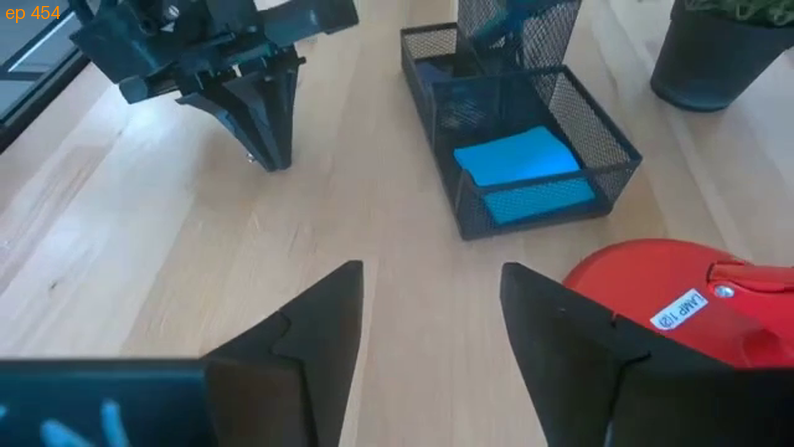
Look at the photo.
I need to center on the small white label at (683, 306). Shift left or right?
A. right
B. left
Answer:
A. right
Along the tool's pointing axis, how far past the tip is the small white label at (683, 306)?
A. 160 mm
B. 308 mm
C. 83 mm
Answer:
C. 83 mm
